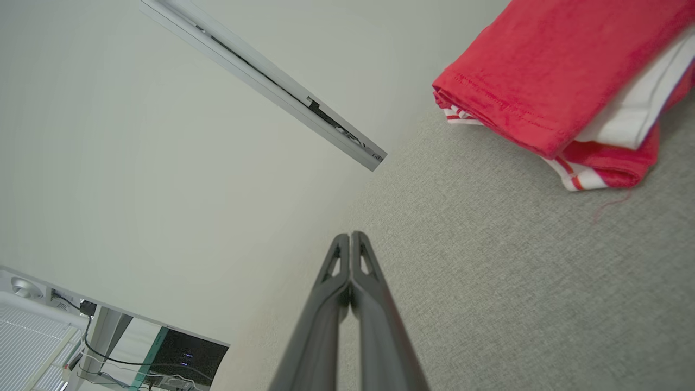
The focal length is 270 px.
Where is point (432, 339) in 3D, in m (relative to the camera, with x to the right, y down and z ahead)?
(0.058, 0.099, 0.180)

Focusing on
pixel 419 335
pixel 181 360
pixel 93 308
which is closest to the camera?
pixel 419 335

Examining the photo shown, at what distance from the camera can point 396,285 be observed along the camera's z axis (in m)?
0.235

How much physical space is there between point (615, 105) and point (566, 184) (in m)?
0.047

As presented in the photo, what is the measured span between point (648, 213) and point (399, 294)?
163 mm

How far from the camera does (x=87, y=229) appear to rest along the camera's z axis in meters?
0.683

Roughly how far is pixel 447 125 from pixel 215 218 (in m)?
0.652

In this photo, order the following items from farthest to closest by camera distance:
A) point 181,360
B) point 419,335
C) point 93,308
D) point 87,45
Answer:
point 181,360
point 93,308
point 87,45
point 419,335

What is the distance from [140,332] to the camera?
1.116 meters

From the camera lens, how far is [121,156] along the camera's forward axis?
23.85 inches

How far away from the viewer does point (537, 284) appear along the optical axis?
0.145 m

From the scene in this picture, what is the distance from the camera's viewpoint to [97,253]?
0.723 metres

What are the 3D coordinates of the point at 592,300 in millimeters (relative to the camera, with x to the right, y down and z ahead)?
(117, 51, 123)

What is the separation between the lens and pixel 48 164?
583mm

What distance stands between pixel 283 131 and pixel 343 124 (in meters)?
0.146

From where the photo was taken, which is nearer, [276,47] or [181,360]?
[276,47]

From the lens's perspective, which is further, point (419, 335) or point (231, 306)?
point (231, 306)

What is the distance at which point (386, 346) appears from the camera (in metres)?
0.061

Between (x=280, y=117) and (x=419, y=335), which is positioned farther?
(x=280, y=117)

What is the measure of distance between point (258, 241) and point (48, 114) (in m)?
0.550

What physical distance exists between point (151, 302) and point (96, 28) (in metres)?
0.772

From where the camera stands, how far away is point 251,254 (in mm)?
814

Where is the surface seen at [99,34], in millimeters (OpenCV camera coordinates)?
(-462, -298, 473)
